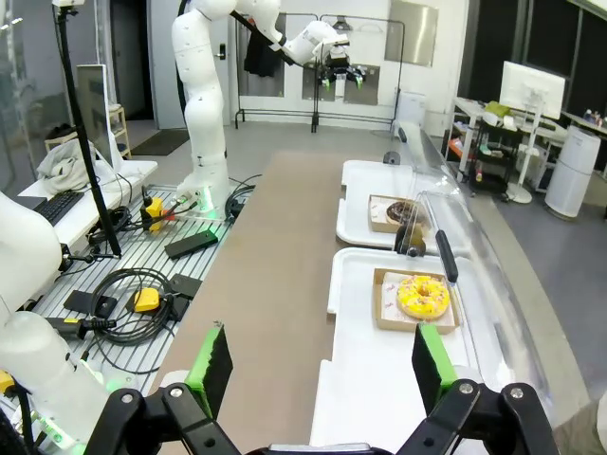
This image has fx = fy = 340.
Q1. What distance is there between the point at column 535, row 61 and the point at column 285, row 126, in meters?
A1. 3.45m

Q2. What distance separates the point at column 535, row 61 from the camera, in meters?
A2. 3.27m

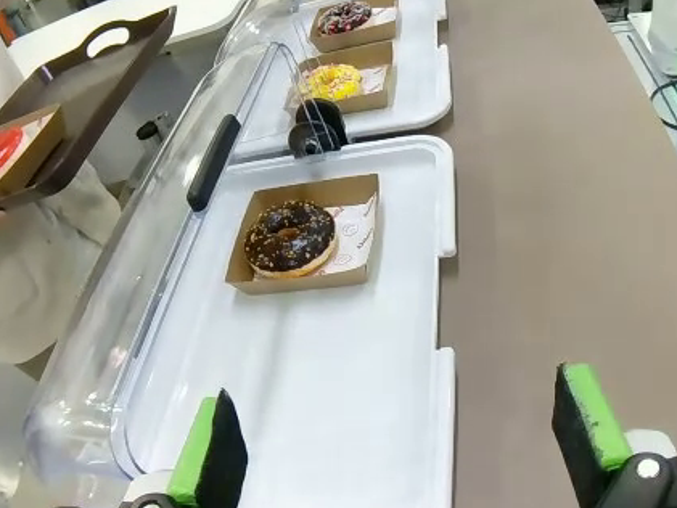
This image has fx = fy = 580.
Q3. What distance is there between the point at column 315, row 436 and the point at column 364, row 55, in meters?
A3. 0.56m

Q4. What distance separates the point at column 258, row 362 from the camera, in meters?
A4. 0.50m

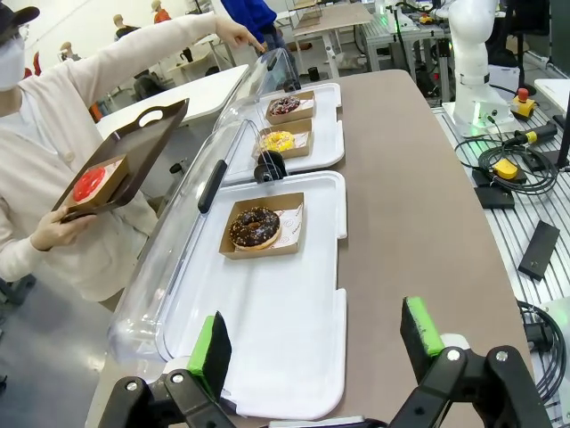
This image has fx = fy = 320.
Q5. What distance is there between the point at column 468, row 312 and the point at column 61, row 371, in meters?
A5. 2.12m

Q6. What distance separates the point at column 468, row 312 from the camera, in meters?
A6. 0.37m

